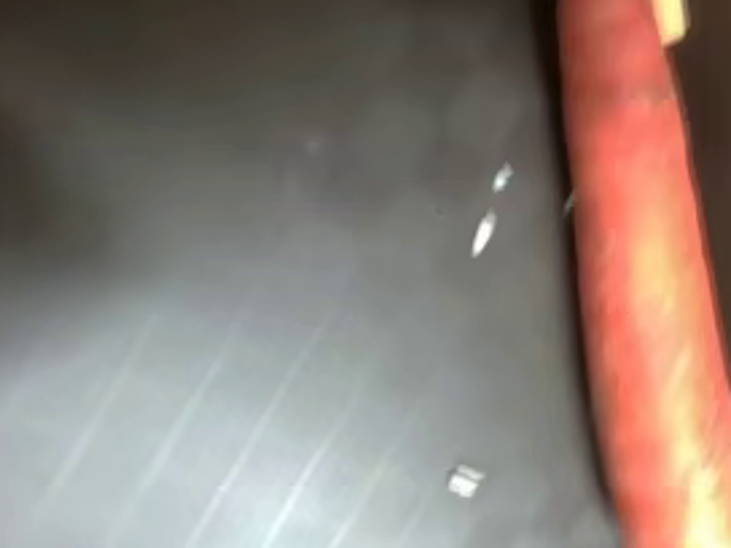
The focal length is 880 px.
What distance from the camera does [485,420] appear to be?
0.172 metres

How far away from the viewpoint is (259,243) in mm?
153

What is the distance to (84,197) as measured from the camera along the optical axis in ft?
0.474

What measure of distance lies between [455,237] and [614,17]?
0.048 meters

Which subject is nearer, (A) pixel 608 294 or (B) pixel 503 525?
(A) pixel 608 294

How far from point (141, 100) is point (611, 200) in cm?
7.7

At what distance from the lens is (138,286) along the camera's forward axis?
0.492 feet

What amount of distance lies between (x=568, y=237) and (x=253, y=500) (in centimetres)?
7.6

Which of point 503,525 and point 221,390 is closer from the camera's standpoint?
point 221,390

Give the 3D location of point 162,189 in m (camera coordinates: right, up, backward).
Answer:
(-0.031, 0.013, -0.147)

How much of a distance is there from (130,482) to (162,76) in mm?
68

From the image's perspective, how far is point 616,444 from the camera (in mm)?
162

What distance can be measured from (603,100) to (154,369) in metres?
0.087

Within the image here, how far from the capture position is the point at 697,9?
153mm

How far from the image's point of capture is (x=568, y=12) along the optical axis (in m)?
0.143

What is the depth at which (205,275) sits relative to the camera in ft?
0.500

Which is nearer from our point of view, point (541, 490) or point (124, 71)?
point (124, 71)

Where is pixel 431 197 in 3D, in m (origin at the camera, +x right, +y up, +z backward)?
(0.012, 0.014, -0.158)

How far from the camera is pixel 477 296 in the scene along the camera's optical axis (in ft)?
0.543

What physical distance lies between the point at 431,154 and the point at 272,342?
4.3 centimetres

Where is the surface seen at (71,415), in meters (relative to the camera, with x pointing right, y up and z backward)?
(-0.047, -0.023, -0.153)
